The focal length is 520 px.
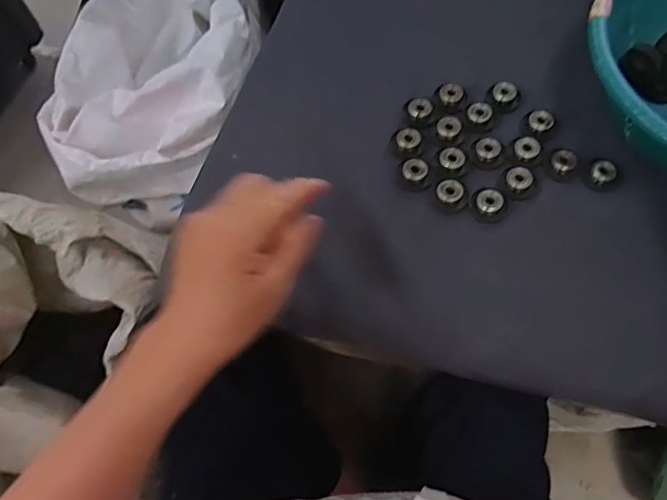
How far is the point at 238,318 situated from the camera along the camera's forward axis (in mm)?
317

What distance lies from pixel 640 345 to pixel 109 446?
35.3 cm

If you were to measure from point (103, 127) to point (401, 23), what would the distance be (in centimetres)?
40.2

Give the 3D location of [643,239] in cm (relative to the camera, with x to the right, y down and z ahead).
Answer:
(23.9, -0.9, 37.6)

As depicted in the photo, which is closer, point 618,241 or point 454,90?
point 618,241

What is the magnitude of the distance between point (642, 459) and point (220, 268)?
72.6cm

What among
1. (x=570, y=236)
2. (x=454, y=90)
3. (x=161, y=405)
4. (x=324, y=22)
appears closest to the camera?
(x=161, y=405)

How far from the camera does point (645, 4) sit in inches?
17.88

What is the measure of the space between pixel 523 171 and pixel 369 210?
135mm

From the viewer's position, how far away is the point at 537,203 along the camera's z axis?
0.423 metres

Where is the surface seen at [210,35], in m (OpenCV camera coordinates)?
(-0.142, -0.257, 0.659)

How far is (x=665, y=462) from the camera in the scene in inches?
24.74

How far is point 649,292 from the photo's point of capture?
364 mm

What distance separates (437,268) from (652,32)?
1.078 feet

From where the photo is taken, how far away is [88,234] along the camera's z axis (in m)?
0.584

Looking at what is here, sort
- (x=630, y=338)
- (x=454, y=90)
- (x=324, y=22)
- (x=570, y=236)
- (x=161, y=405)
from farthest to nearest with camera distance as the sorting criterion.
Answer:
(x=324, y=22) > (x=454, y=90) > (x=570, y=236) > (x=630, y=338) > (x=161, y=405)

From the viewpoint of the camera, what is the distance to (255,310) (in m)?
0.320

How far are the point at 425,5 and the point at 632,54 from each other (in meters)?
0.314

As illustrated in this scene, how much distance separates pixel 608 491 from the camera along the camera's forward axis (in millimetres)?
740

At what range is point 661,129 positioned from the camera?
35.1 cm

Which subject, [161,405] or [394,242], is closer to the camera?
[161,405]

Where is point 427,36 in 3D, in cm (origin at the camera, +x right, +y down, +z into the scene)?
(13.2, -29.4, 71.6)
